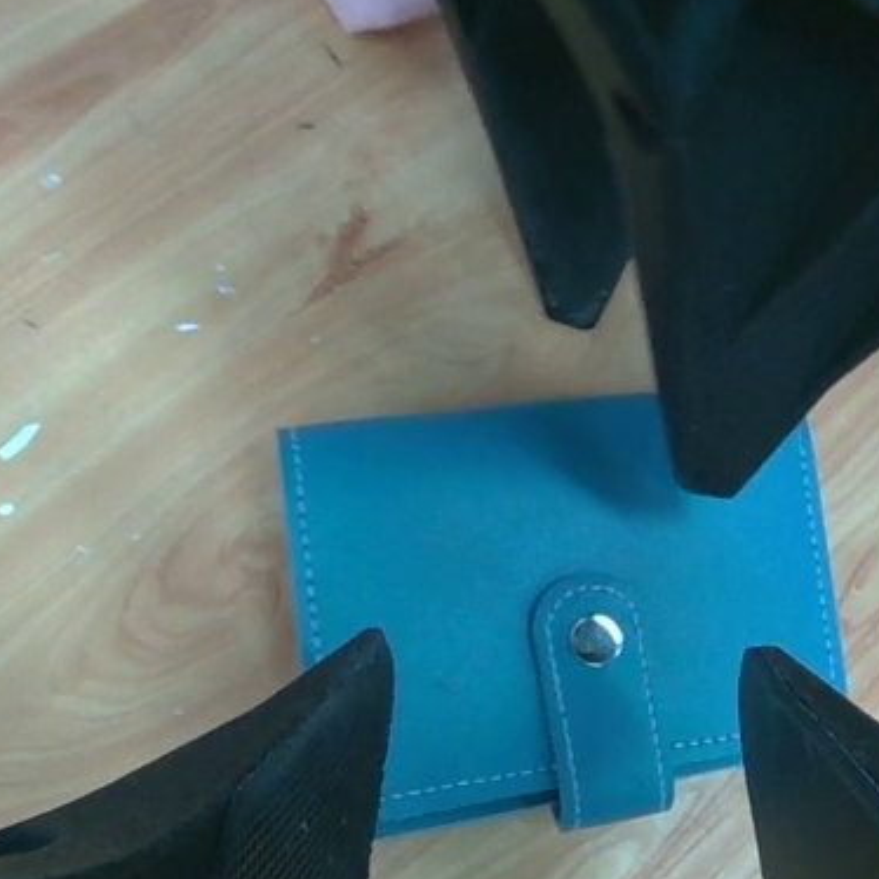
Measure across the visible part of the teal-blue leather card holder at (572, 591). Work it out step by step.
True span ~ 10.3 cm
Opposite edges: (298, 641), (834, 587)
Span in the image = sqrt((834 - 298)**2 + (641 - 587)**2) = 539 px
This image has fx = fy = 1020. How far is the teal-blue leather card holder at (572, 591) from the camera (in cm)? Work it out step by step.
Distance = focal length * true span / span in the image = 1020 * 10.3 / 539 = 19.5 cm
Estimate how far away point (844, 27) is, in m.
0.12
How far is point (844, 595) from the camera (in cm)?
22.2
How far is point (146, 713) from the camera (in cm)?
18.7
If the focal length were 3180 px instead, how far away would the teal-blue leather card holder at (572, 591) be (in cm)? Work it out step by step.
Distance = focal length * true span / span in the image = 3180 * 10.3 / 539 = 60.8 cm
